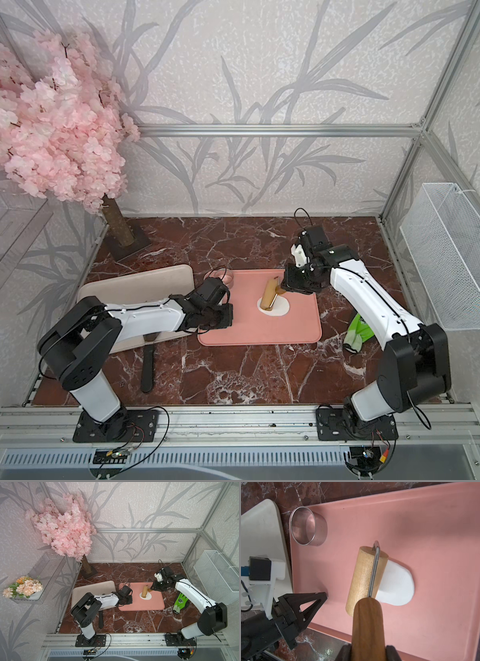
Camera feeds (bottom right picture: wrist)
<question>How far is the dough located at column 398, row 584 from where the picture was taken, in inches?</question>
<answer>roughly 8.7 in</answer>
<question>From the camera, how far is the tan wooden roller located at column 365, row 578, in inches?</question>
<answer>roughly 6.4 in</answer>
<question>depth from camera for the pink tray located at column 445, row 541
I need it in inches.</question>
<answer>roughly 7.4 in</answer>
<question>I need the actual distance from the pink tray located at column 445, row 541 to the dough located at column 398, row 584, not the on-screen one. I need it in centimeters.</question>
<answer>roughly 9.5 cm</answer>
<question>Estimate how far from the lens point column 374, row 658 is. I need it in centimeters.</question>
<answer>roughly 6.9 cm</answer>
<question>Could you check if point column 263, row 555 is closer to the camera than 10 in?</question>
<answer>no</answer>
